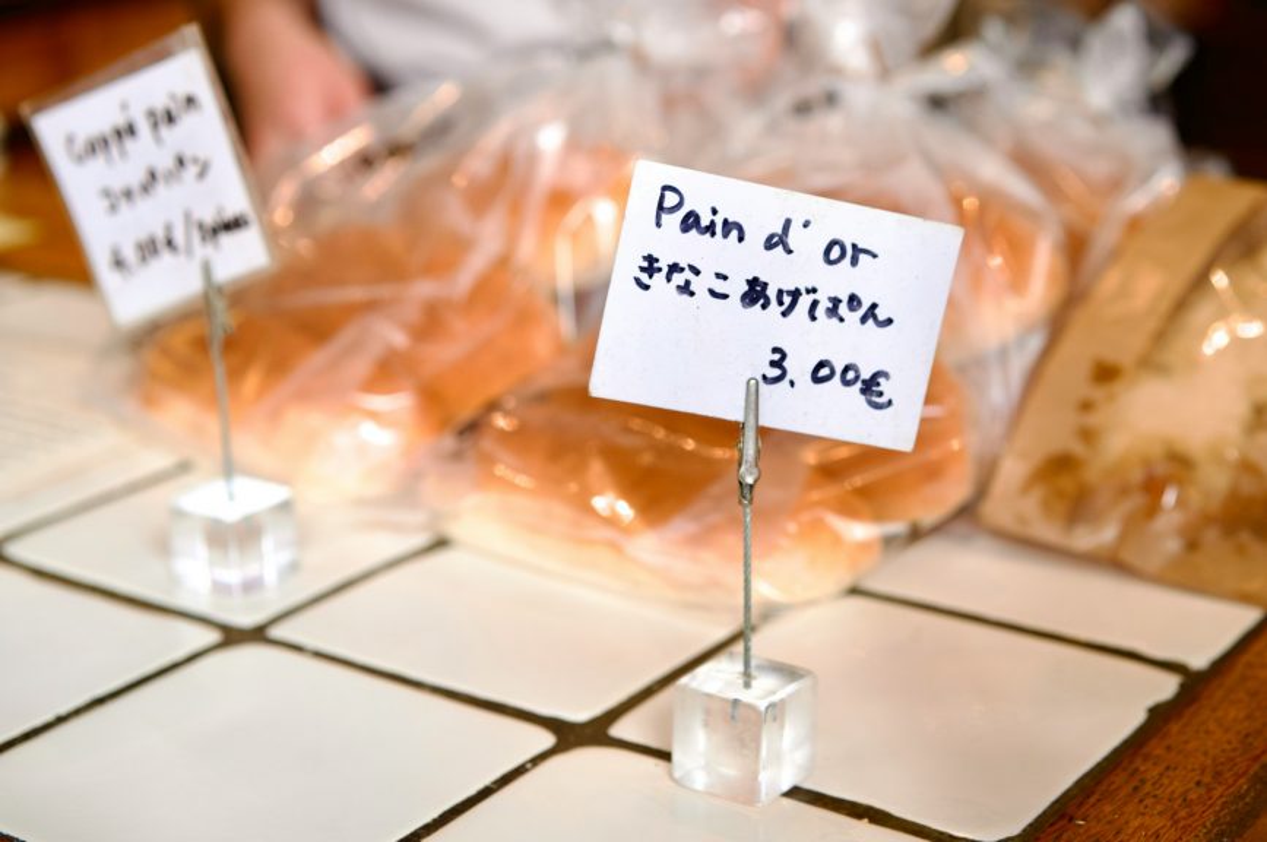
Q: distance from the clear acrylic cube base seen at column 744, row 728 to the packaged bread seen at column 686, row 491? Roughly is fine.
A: Somewhere around 13cm.
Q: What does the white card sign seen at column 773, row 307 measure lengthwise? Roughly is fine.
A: Looks like 8cm.
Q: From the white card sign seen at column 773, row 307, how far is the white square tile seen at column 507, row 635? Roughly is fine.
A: 14cm
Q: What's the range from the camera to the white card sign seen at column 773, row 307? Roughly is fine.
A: Around 58cm.
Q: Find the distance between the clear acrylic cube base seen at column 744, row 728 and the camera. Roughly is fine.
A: I'd say 59cm.
